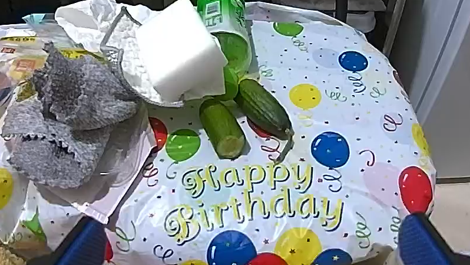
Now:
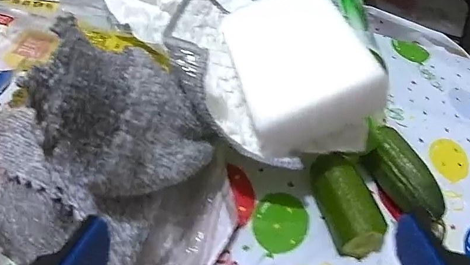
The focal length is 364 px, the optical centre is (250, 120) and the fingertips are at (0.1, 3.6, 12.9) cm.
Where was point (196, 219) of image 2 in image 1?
[131, 146]
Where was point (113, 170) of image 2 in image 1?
[79, 111]
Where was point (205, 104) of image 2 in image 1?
[124, 78]
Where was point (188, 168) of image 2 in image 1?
[120, 113]
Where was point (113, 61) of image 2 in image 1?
[75, 62]
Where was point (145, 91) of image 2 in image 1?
[92, 75]
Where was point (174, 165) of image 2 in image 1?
[111, 111]
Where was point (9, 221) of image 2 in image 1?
[25, 161]
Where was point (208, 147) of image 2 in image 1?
[133, 104]
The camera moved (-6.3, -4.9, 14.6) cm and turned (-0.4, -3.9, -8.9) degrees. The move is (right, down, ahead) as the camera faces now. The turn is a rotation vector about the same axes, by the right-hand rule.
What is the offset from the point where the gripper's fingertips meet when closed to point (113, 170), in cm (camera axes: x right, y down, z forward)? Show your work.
In image 1: (79, 111)
Lens distortion: too large to triangulate
Depth ~ 13.7 cm
Right of the camera ~ -5.5 cm
Down from the camera ~ 2.0 cm
From the fingertips = (right, down, depth) - fingertips = (-5.5, 2.0, 13.7) - (0.1, 3.6, 12.9) = (-5.6, -1.6, 0.8) cm
Is that point where the fingertips would close? no
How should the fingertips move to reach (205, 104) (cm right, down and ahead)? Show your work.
In image 1: (124, 78)
Lens distortion: too large to triangulate
Depth ~ 17.5 cm
Right of the camera = (x - centre x) * depth / focal length = (205 - 250) * 17.5 / 364 = -2.2 cm
Down from the camera = (y - centre y) * depth / focal length = (104 - 120) * 17.5 / 364 = -0.8 cm
From the fingertips = (right, down, depth) - fingertips = (-2.2, -0.8, 17.5) - (0.1, 3.6, 12.9) = (-2.3, -4.4, 4.6) cm
Is that point where the fingertips would close? no
